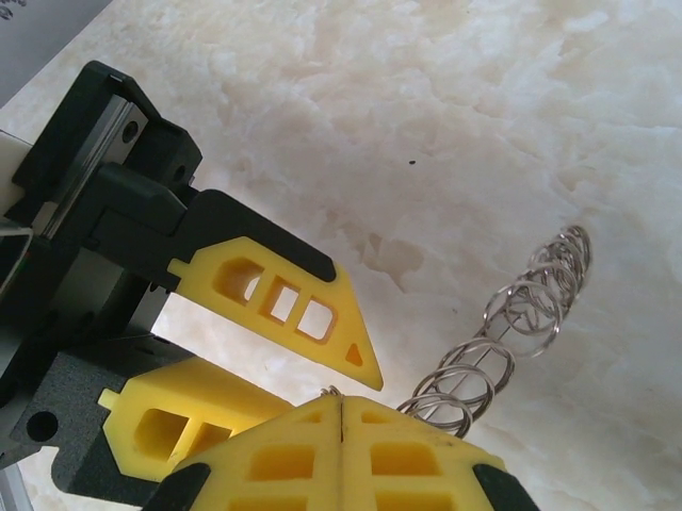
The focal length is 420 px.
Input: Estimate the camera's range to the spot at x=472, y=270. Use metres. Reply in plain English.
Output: 0.238m or so.
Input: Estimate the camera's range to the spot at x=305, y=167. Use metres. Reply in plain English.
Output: 0.307m or so.
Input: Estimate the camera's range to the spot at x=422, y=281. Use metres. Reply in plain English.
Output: 0.245m or so.
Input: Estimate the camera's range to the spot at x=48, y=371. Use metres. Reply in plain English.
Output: 0.092m or so.
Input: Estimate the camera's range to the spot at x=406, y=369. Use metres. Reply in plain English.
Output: 0.229m or so.
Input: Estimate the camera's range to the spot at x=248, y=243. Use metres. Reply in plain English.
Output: 0.104m or so.
